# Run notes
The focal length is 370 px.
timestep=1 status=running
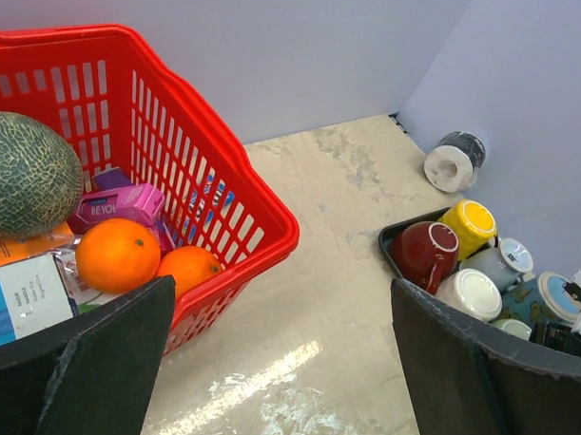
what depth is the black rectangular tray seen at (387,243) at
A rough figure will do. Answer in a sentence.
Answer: Relative to the camera, the black rectangular tray seen at (387,243) sits at a depth of 654 mm.
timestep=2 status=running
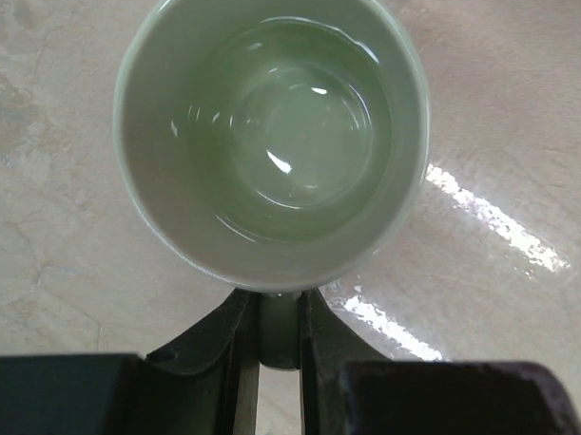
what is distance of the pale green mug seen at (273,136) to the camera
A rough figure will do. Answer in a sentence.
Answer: The range from the camera to the pale green mug seen at (273,136) is 170 mm.
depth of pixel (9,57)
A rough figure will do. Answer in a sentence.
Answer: The distance from the camera to pixel (9,57) is 204 mm.
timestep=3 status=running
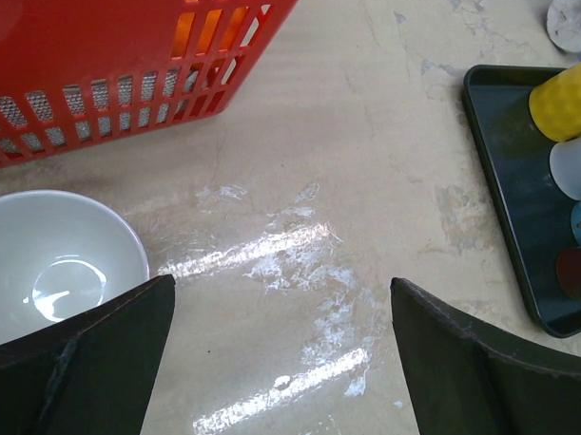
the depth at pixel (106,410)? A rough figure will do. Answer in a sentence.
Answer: Pixel (106,410) is at a depth of 96 mm.
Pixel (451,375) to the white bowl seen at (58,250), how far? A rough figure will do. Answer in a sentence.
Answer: The actual distance between pixel (451,375) and the white bowl seen at (58,250) is close to 282 mm.
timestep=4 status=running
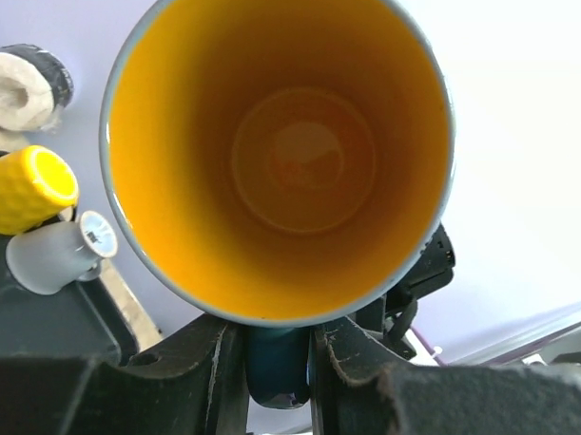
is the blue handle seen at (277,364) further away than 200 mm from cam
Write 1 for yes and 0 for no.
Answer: 0
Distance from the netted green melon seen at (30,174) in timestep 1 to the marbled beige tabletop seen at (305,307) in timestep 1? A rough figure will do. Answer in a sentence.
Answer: The netted green melon seen at (30,174) in timestep 1 lies at a distance from the marbled beige tabletop seen at (305,307) in timestep 1 of about 372 mm.
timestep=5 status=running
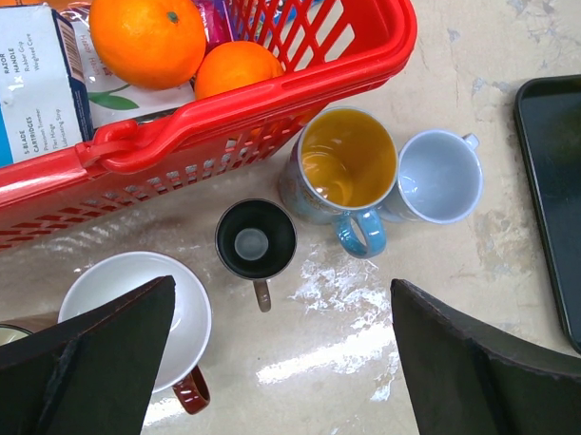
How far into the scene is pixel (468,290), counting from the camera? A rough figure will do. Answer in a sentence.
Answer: The estimated depth of pixel (468,290) from the camera is 421 mm.
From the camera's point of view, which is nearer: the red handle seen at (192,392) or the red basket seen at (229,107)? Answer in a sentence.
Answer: Of the red handle seen at (192,392) and the red basket seen at (229,107), nearest the camera position is the red basket.
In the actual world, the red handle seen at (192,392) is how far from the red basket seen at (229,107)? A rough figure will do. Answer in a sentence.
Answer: The estimated distance from the red basket seen at (229,107) to the red handle seen at (192,392) is 242 mm.
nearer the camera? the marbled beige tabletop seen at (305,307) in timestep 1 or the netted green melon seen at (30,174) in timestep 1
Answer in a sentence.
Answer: When the marbled beige tabletop seen at (305,307) in timestep 1 and the netted green melon seen at (30,174) in timestep 1 are compared by distance to the camera, the closer is the netted green melon.
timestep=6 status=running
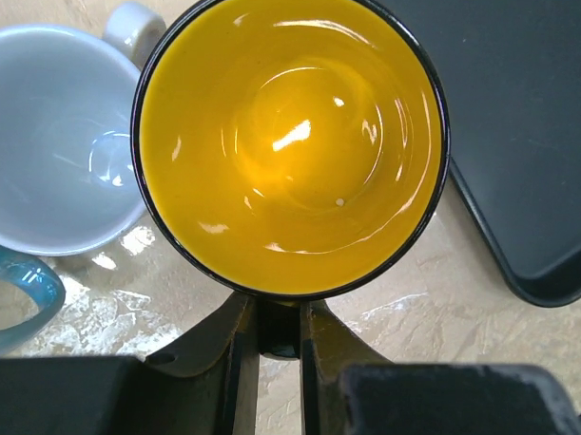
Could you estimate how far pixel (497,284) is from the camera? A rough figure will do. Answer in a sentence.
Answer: Pixel (497,284) lies at roughly 264 mm from the camera.
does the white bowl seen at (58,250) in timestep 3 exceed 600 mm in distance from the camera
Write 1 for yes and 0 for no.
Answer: 0
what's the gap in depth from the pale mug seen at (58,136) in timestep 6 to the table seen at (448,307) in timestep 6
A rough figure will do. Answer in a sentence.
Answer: The front-to-back separation from the pale mug seen at (58,136) in timestep 6 back to the table seen at (448,307) in timestep 6 is 71 mm.
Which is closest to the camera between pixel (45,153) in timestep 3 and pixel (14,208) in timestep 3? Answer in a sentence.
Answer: Between pixel (45,153) in timestep 3 and pixel (14,208) in timestep 3, the lens is nearest to pixel (14,208) in timestep 3.
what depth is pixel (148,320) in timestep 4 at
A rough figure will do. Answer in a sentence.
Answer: Pixel (148,320) in timestep 4 lies at roughly 668 mm from the camera.
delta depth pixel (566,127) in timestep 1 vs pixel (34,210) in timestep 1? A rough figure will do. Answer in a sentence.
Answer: The depth of pixel (566,127) in timestep 1 minus the depth of pixel (34,210) in timestep 1 comes out to 323 mm.
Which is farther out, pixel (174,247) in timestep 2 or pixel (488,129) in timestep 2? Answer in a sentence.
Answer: Of the two, pixel (174,247) in timestep 2 and pixel (488,129) in timestep 2, the farther is pixel (488,129) in timestep 2.
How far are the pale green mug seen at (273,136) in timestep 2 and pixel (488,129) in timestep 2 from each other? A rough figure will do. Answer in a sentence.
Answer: As the crow flies, the pale green mug seen at (273,136) in timestep 2 to pixel (488,129) in timestep 2 is 103 mm.
